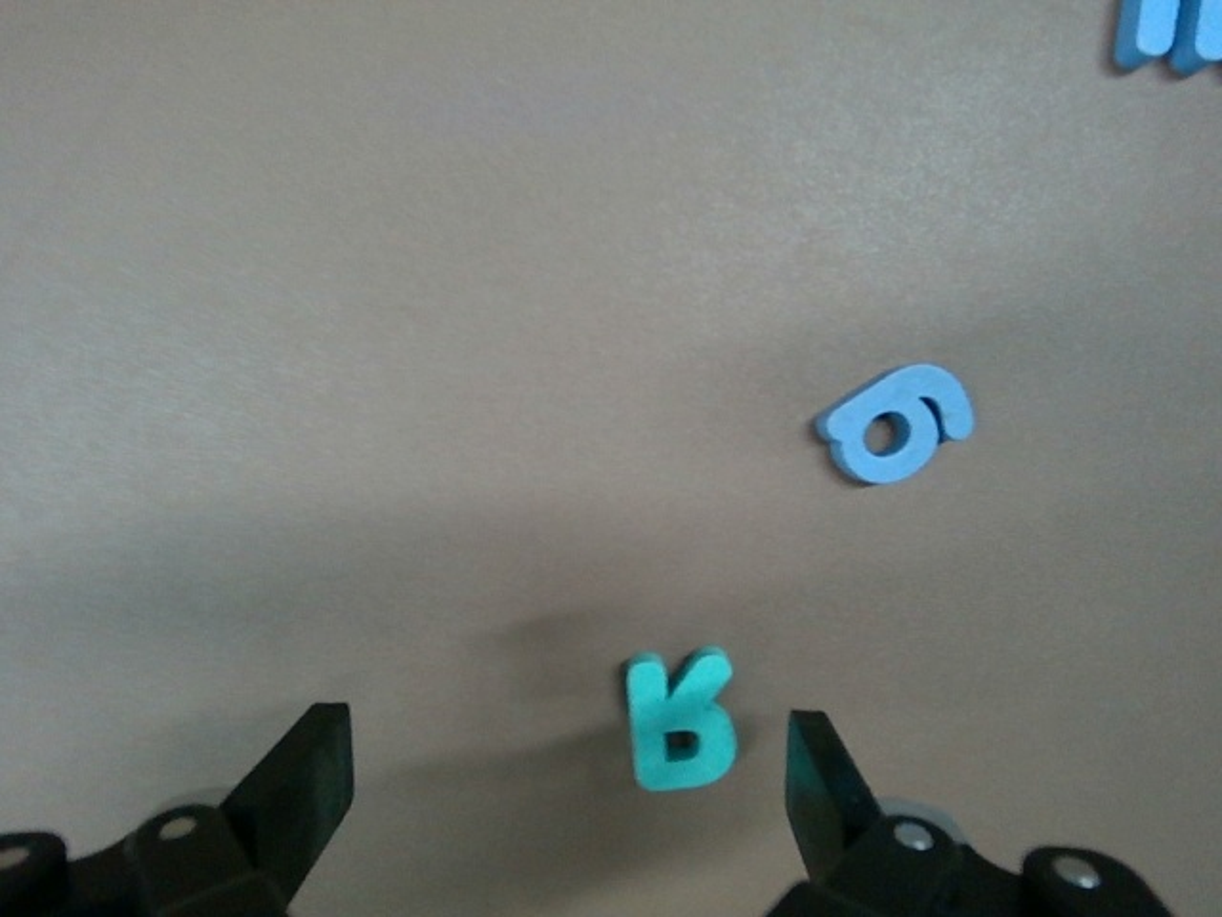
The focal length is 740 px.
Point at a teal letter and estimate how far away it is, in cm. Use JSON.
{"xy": [680, 719], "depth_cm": 18.1}
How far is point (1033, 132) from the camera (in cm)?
17.5
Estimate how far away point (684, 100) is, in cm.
17.3
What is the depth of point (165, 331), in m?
0.177
